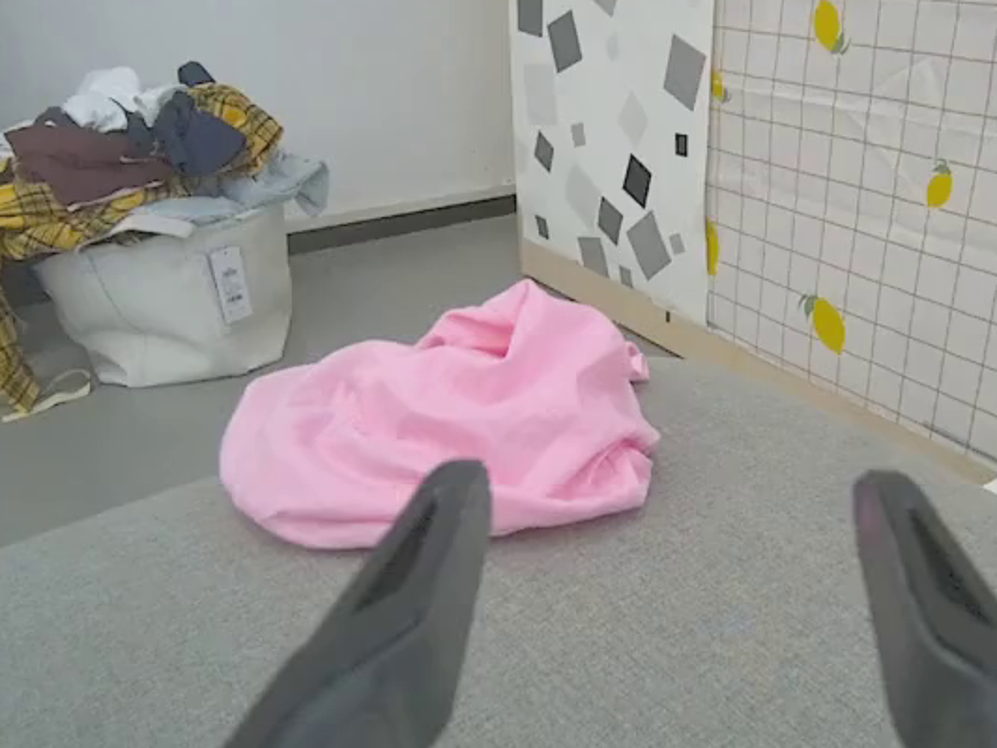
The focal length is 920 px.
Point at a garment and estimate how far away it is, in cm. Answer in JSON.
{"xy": [507, 393], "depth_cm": 40.5}
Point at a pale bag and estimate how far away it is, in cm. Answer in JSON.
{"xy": [174, 303], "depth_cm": 134.8}
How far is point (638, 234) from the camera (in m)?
1.450
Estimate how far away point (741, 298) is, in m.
1.298
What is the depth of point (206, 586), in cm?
39.1
